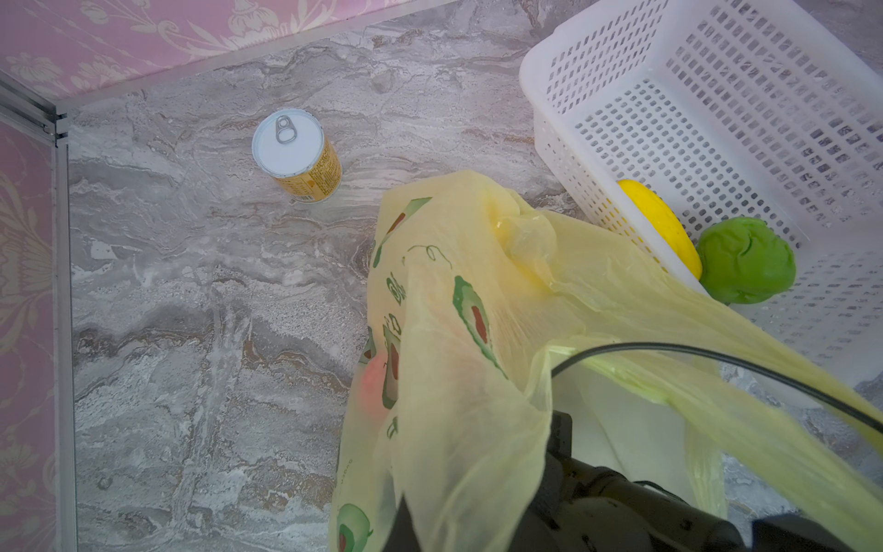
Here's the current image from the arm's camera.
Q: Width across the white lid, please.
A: approx. 74 mm
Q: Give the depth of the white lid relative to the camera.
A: approx. 321 mm
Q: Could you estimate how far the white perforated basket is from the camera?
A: approx. 368 mm
